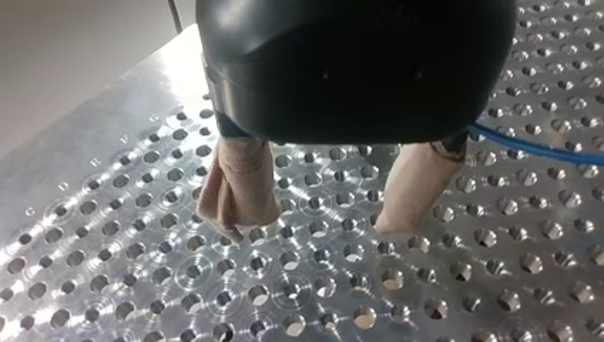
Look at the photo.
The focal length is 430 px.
Q1. is the surface at x=136, y=227 more distant from the lens than the surface at x=160, y=71
Write 1 for yes and 0 for no.
A1. 0

Q2. is the surface at x=113, y=79 more distant from the lens than the surface at x=204, y=168
Write 1 for yes and 0 for no.
A2. 1

Q3. is the surface at x=208, y=292 more distant from the lens than the surface at x=42, y=166
Write 1 for yes and 0 for no.
A3. 0

